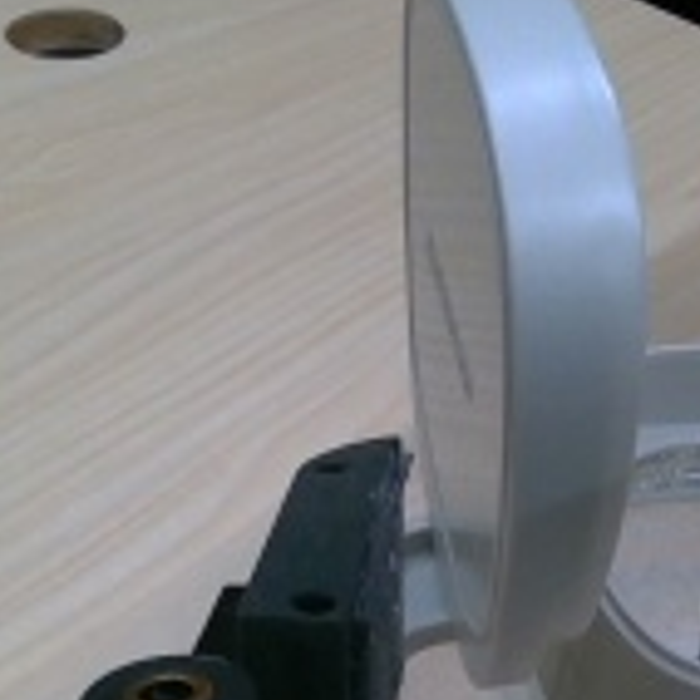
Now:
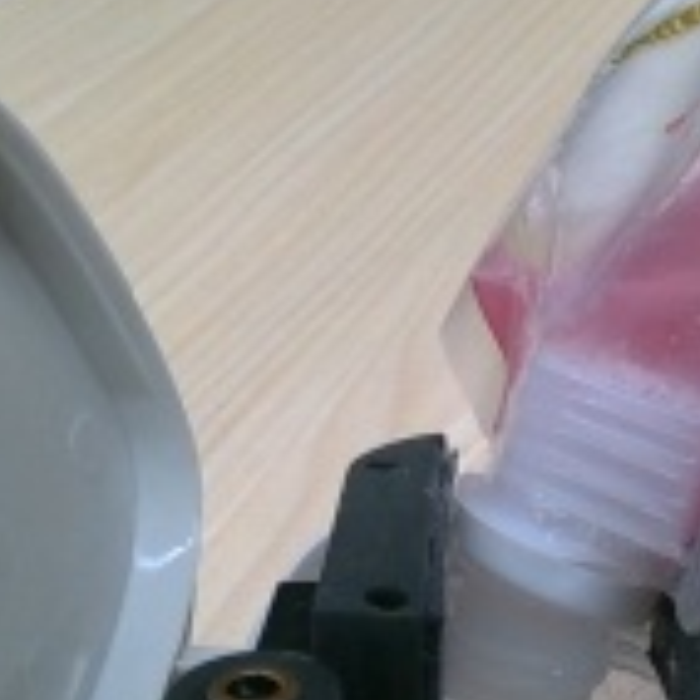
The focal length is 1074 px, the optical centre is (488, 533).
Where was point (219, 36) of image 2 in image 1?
[347, 15]
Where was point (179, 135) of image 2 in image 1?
[305, 86]
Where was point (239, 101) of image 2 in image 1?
[361, 72]
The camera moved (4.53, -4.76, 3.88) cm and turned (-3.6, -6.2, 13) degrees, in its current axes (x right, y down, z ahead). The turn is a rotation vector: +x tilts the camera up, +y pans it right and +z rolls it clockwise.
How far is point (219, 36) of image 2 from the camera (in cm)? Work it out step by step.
Same point in image 1: (347, 15)
Lens distortion: small
Without the rotation = (347, 15) rotated by (3.6, 6.2, -13) degrees = (338, -29)
Disparity in x = 338 - 219 = 119 px
Pixels from centre = 338 - 488 = -150 px
Depth = (focal length · move right - pixels from centre · move ahead) / disparity = (1074 · 4.53 - (-150) · 3.88) / 119 = (4865.22 - (-582)) / 119 = 5447.22 / 119 = 45.8 cm
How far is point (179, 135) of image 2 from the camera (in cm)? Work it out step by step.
Same point in image 1: (305, 86)
Lens distortion: small
Without the rotation = (305, 86) rotated by (3.6, 6.2, -13) degrees = (315, 55)
Disparity in x = 315 - 179 = 136 px
Pixels from centre = 315 - 488 = -173 px
Depth = (focal length · move right - pixels from centre · move ahead) / disparity = (1074 · 4.53 - (-173) · 3.88) / 136 = (4865.22 - (-671.24)) / 136 = 5536.46 / 136 = 40.7 cm
